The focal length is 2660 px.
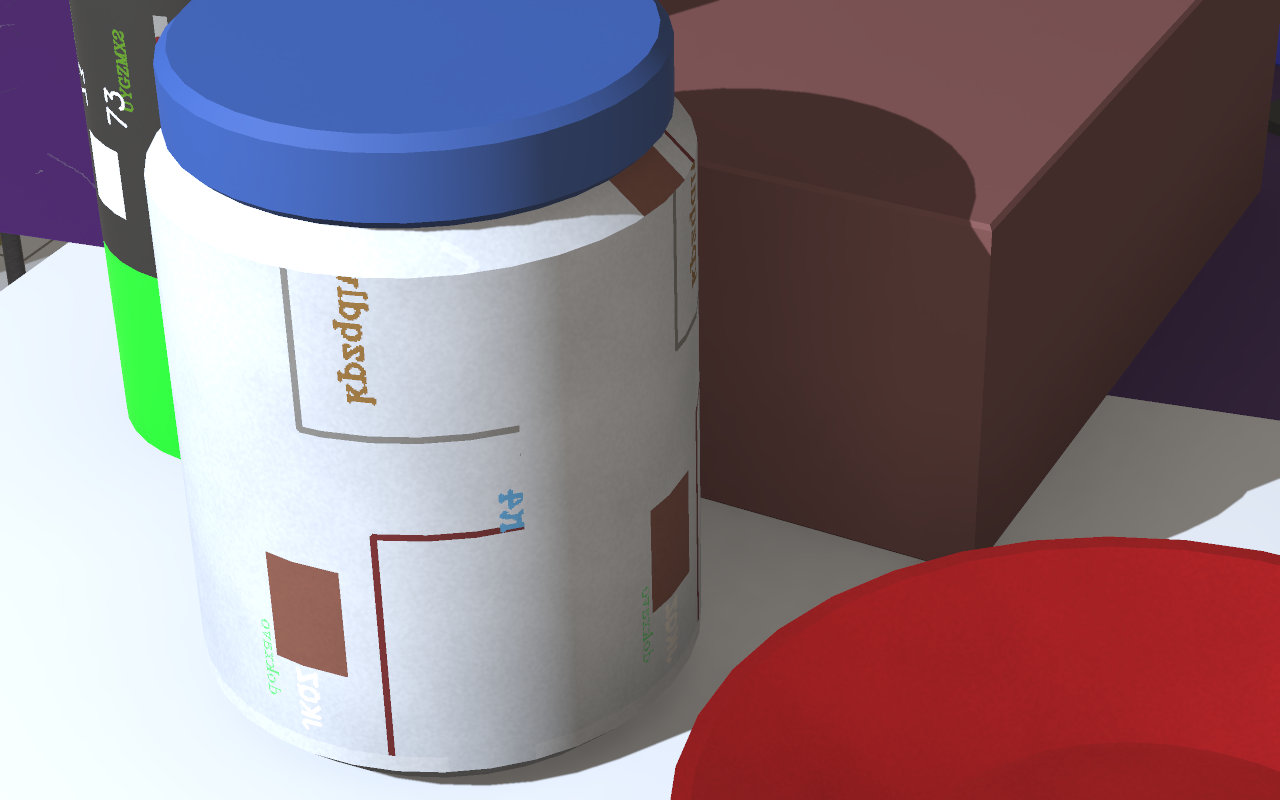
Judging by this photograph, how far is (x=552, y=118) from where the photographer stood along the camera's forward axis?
1.234 feet

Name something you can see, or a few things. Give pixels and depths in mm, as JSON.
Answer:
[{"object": "box", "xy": [947, 237], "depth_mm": 444}]

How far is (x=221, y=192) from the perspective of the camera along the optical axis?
385 millimetres

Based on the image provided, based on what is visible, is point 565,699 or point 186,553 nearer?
point 565,699

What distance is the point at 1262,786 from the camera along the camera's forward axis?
0.420 metres

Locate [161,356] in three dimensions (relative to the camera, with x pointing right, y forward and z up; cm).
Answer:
(-9.1, 50.4, 0.8)

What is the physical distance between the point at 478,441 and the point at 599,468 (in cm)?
2.2

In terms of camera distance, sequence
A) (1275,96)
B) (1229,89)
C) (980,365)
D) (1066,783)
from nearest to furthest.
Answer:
(1066,783), (980,365), (1229,89), (1275,96)

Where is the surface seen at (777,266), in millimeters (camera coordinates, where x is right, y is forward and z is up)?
(24, 464, 23)

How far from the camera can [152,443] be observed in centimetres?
51.9

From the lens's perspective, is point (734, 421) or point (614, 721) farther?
point (734, 421)

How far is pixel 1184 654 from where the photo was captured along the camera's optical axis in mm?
436

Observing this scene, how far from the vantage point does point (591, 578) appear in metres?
0.414

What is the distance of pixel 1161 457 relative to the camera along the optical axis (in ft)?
1.670

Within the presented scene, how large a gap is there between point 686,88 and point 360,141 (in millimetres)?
128

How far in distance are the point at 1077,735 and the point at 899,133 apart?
0.367ft

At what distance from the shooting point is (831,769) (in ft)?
1.356

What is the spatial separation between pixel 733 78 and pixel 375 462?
0.434 feet
